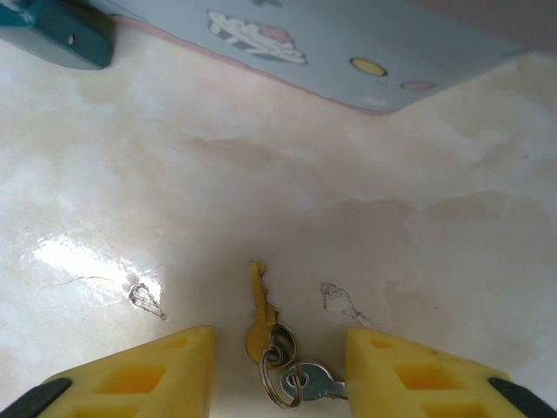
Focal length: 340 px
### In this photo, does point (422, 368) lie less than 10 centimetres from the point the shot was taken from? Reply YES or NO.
YES

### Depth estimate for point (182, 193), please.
The distance between the lens and point (182, 193) is 8.7 centimetres.

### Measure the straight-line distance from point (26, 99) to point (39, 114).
Point (39, 114) lies at a distance from point (26, 99) of about 0.5 centimetres.

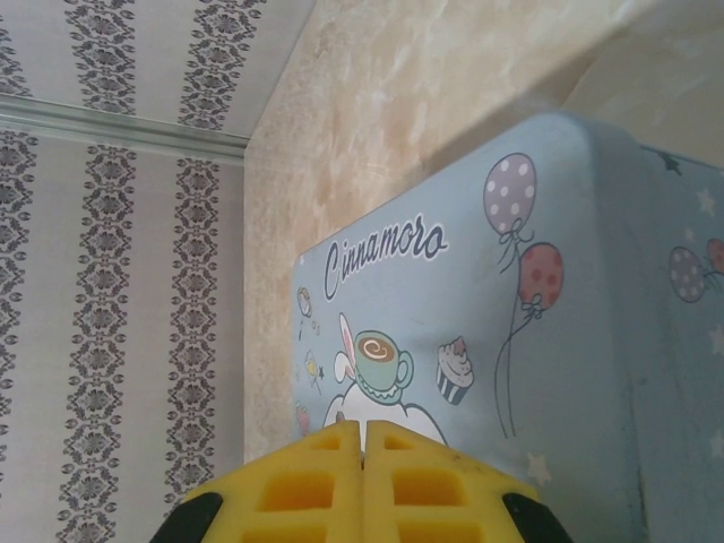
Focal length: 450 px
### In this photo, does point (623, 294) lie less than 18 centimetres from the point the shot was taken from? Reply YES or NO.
YES

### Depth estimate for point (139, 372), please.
The distance between the lens and point (139, 372) is 67.2 centimetres.

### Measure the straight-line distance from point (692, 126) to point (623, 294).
Point (623, 294) lies at a distance from point (692, 126) of about 9.4 centimetres.

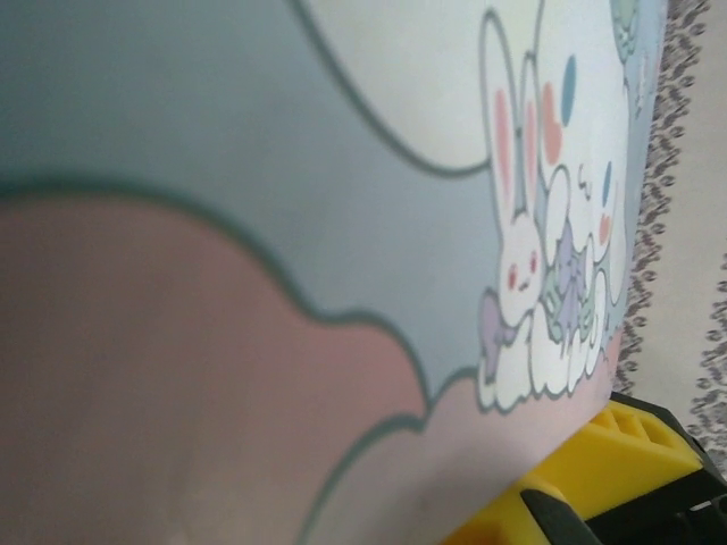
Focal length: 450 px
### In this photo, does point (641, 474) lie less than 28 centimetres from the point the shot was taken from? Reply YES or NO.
YES

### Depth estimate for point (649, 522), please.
The distance between the lens and point (649, 522) is 15.2 centimetres.

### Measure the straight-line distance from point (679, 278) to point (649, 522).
Point (649, 522) lies at a distance from point (679, 278) of about 50.1 centimetres.

